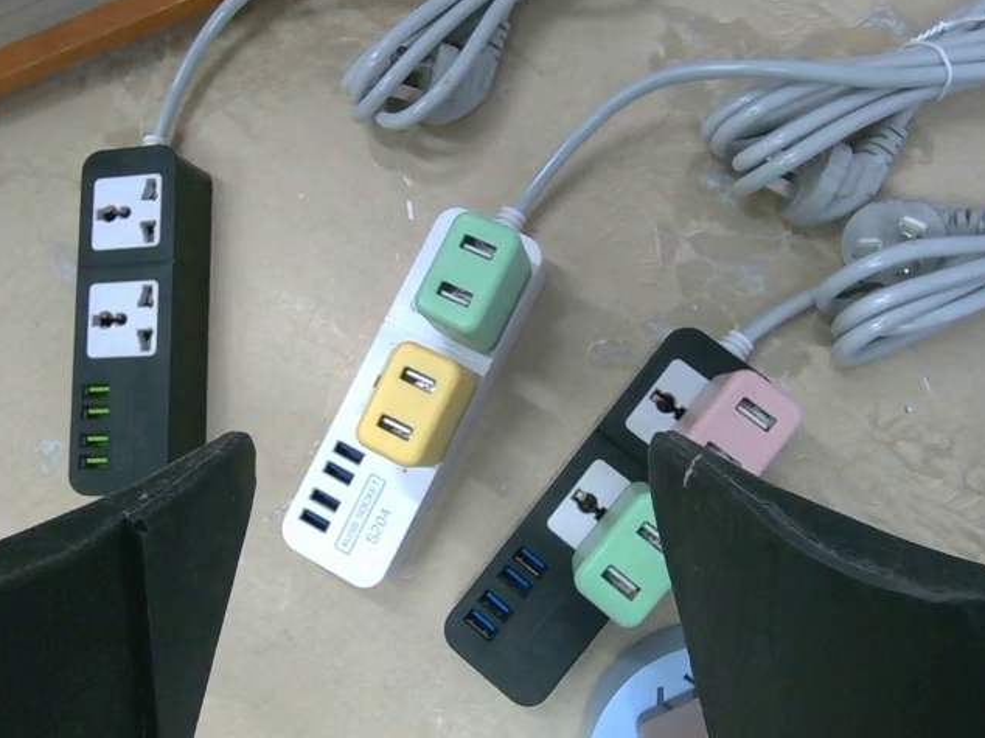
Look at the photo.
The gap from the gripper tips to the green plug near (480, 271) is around 9.5 centimeters.
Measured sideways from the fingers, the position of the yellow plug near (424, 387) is 1.0 centimeters to the left.
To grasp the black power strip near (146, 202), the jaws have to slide left.
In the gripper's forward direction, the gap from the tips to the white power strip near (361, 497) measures 5.2 centimeters.
